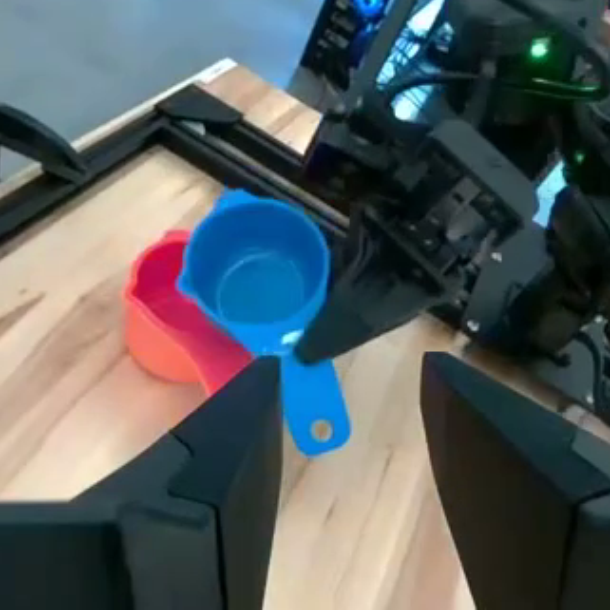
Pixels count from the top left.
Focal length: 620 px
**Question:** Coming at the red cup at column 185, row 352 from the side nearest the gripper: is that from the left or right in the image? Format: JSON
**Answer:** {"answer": "right"}

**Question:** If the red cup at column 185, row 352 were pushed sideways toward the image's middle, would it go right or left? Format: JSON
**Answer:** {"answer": "right"}

